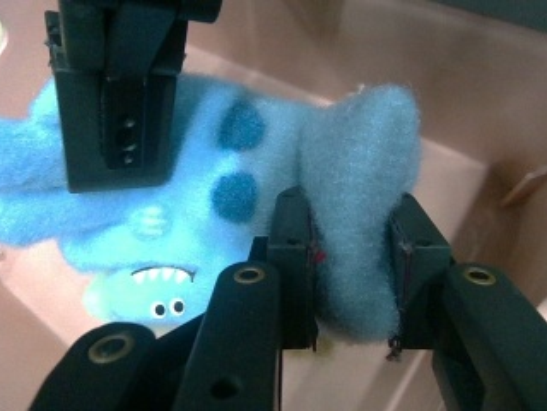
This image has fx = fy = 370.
Quick sanity check: the point at (482,250) more than 70 mm out from the camera?

Yes

i need the depth for the point at (190,257)
Tell me briefly.

About 104 mm from the camera.

What's the range from the camera to the point at (318,214)? Tell me briefly.

I'd say 88 mm.

From the camera's viewpoint, is the point at (197,247) closer in than the point at (517,290)?

No

Can you tell me which is farther away, the point at (491,62) or the point at (224,291)? Tell me briefly.

Farther: the point at (491,62)

Quick check: how far is the point at (190,257) from the point at (197,247)? Tell me briefly.

Close to 3 mm.

